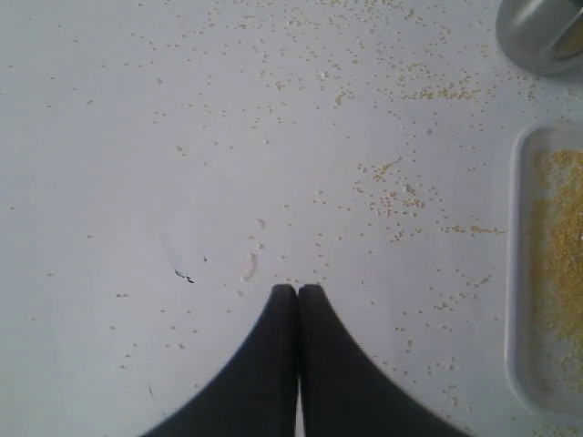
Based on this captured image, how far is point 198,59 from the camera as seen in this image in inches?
13.45

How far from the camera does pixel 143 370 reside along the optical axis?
0.278 m

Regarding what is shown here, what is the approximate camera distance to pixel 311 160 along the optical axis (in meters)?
0.318

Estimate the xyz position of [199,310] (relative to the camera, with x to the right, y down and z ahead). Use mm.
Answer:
(-58, 72, 288)

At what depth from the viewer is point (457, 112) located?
1.079 feet

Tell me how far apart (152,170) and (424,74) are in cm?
21.1

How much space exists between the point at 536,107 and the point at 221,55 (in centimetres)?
23.6

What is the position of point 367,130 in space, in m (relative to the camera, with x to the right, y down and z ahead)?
(0.056, -0.049, 0.325)

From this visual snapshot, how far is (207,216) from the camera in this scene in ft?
1.004

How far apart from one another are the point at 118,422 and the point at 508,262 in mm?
263

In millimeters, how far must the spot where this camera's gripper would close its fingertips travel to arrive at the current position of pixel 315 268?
178

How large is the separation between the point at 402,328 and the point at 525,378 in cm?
7.8

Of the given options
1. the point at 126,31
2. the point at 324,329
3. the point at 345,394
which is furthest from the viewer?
the point at 126,31

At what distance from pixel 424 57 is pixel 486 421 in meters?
0.251

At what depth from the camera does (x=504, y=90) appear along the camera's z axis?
0.334m

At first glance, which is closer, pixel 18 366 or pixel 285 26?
pixel 18 366

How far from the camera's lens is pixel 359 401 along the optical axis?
0.068 m

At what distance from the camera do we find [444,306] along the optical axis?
290 millimetres

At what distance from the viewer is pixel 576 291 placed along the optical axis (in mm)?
290

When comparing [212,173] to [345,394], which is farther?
[212,173]

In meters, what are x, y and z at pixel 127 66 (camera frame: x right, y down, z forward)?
(-0.122, -0.099, 0.339)

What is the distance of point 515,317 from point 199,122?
0.818 feet

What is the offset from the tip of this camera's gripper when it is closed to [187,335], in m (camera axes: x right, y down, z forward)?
(-0.067, 0.055, 0.164)

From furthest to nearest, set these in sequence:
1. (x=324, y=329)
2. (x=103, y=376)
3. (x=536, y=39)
(x=536, y=39) > (x=103, y=376) > (x=324, y=329)

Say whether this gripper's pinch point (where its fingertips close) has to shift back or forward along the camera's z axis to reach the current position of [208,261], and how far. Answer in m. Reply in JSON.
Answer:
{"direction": "forward", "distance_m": 0.177}

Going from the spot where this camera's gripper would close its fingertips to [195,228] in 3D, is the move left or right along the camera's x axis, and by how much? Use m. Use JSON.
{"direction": "left", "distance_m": 0.066}
